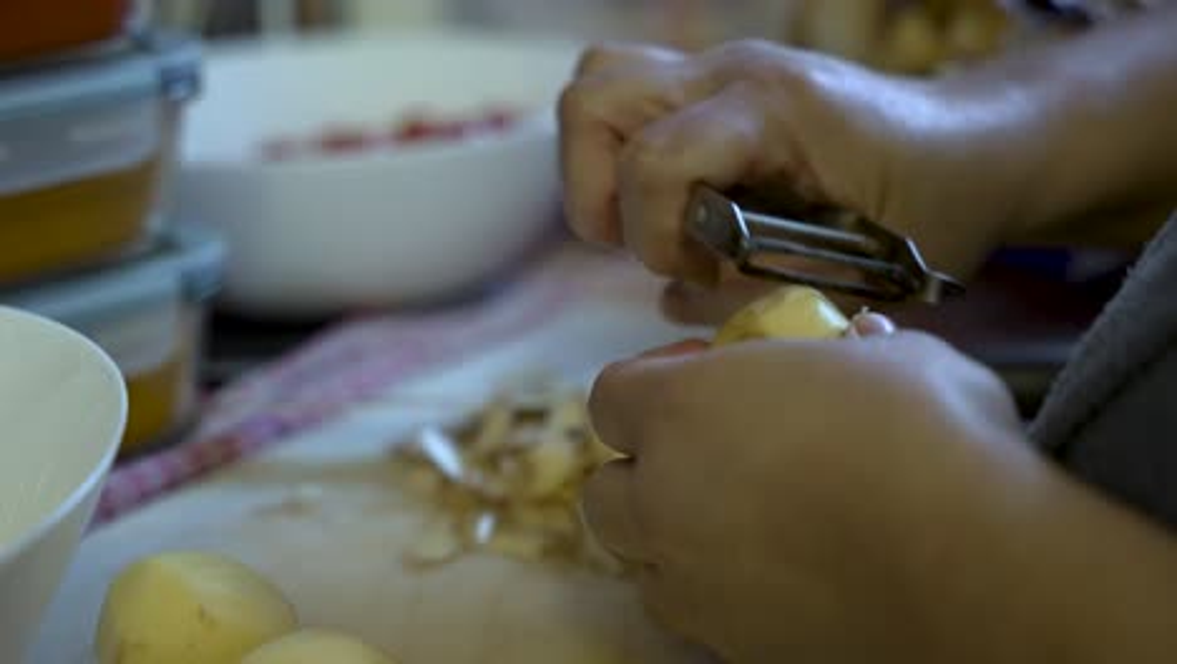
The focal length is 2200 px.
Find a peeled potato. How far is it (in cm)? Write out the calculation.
Location: (785, 318)
Edge pixels: (720, 328), (841, 313)
Span in the image = sqrt((841 - 720)^2 + (328 - 313)^2) = 122 px
Actual span ≈ 3.8 cm
Depth = focal length * actual span / span in the image = 2200 * 3.8 / 122 = 68.5 cm
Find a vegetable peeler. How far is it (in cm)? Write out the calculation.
Location: (818, 250)
Edge pixels: (687, 217), (961, 287)
Span in the image = sqrt((961 - 687)^2 + (287 - 217)^2) = 283 px
Actual span ≈ 9.5 cm
Depth = focal length * actual span / span in the image = 2200 * 9.5 / 283 = 73.9 cm
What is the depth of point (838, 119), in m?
0.794
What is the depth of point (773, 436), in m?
0.627
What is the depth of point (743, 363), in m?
0.640
